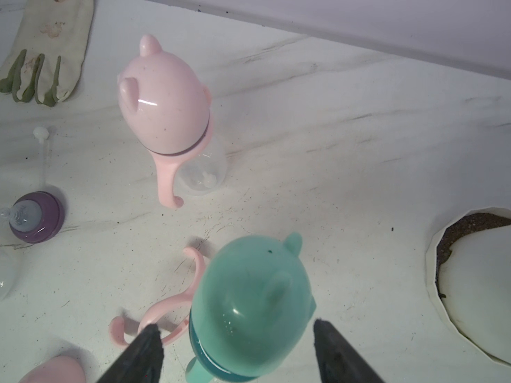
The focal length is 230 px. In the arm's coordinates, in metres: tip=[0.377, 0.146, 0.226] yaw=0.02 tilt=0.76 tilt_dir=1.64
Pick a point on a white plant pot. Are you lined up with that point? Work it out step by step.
White plant pot: at (501, 295)
Where the gripper would land if it went straight down: (243, 297)
Error right in the picture: about 0.229 m
Error up in the picture: about 0.009 m
Picture right, in the arm's axes = (cos(yaw), sin(yaw)) = (cos(0.02), sin(0.02)) = (1.000, 0.020)
Picture up, in the arm's axes = (-sin(yaw), cos(yaw)) = (-0.020, 1.000)
Move = error right * picture right + error up * picture up = 0.229 * (1.000, 0.020) + 0.009 * (-0.020, 1.000) = (0.229, 0.014) m
Goal = tip + move = (0.377, 0.146) + (0.229, 0.014) = (0.606, 0.160) m
Length of the move = sqrt(0.229^2 + 0.014^2) = 0.229 m
Lined up (within 0.02 m)? 0.229 >= 0.02, so no
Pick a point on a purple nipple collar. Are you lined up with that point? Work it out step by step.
Purple nipple collar: at (36, 217)
Where the gripper would land if it went straight down: (243, 297)
Error right in the picture: about -0.275 m
Error up in the picture: about 0.092 m
Picture right, in the arm's axes = (cos(yaw), sin(yaw)) = (cos(0.02), sin(0.02)) = (1.000, 0.020)
Picture up, in the arm's axes = (-sin(yaw), cos(yaw)) = (-0.020, 1.000)
Move = error right * picture right + error up * picture up = -0.275 * (1.000, 0.020) + 0.092 * (-0.020, 1.000) = (-0.277, 0.086) m
Goal = tip + move = (0.377, 0.146) + (-0.277, 0.086) = (0.100, 0.232) m
Length of the move = sqrt((-0.277)^2 + 0.086^2) = 0.290 m
Lined up (within 0.02 m)? 0.290 >= 0.02, so no
